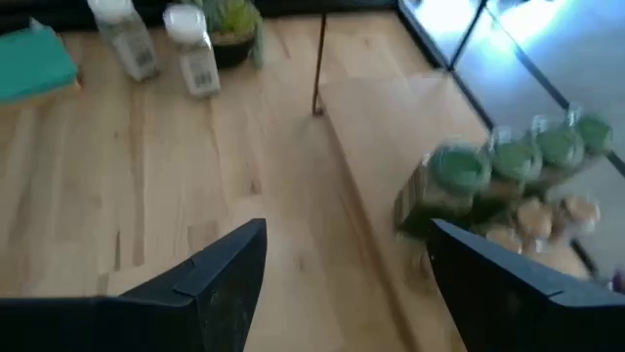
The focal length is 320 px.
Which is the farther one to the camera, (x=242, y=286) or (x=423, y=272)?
(x=423, y=272)

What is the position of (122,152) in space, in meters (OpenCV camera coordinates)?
(-0.239, -0.030, 0.382)

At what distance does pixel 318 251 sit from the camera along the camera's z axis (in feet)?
1.127

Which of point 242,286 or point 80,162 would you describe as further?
point 80,162

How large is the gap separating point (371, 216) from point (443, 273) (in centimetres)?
23.1

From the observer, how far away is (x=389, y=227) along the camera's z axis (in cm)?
31.8

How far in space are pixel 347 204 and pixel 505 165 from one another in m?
0.180

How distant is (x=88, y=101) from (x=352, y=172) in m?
0.363

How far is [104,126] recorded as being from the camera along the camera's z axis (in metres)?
0.398

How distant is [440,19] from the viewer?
59.7 cm

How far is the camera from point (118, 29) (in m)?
0.375

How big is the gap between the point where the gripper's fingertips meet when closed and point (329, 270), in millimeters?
239

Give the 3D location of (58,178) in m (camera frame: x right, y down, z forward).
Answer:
(-0.296, 0.002, 0.355)

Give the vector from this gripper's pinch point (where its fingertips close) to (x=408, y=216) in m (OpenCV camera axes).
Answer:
(0.071, 0.017, 0.174)

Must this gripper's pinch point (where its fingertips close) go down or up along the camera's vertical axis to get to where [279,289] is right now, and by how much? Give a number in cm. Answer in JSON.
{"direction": "down", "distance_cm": 9.6}

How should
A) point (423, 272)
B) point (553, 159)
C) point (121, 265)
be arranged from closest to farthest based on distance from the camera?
1. point (553, 159)
2. point (423, 272)
3. point (121, 265)

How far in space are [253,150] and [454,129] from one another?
0.256 metres

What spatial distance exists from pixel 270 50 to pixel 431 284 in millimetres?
415

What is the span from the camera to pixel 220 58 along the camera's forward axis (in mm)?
447

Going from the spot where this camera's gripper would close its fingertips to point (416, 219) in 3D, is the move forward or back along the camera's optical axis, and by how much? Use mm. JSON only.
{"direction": "forward", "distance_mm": 174}

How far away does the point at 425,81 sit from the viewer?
1.443 ft

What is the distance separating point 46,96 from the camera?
1.339 ft

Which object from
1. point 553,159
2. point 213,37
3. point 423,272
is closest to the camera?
point 553,159

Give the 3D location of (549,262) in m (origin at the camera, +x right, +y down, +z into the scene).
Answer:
(0.232, 0.086, 0.314)

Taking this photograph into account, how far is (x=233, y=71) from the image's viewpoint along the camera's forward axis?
475 millimetres

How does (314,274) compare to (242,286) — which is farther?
(314,274)
